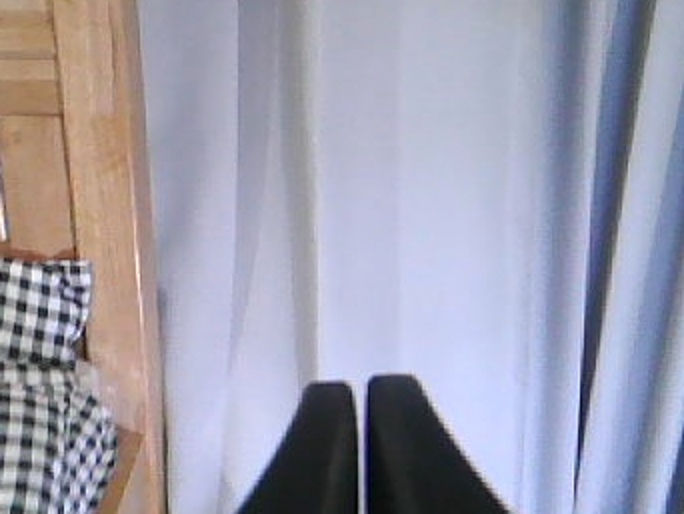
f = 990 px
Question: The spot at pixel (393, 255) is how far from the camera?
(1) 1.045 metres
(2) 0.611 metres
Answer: 1

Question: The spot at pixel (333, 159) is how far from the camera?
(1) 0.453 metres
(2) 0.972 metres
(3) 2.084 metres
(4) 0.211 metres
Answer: 2

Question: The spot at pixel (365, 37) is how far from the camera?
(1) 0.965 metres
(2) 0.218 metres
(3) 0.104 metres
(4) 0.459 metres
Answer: 1

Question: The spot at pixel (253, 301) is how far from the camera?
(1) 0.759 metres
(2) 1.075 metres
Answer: 2

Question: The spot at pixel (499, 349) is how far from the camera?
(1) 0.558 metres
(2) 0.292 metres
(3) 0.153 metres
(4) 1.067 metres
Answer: 4

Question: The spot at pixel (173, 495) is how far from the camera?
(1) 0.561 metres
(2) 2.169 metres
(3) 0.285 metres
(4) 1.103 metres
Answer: 4

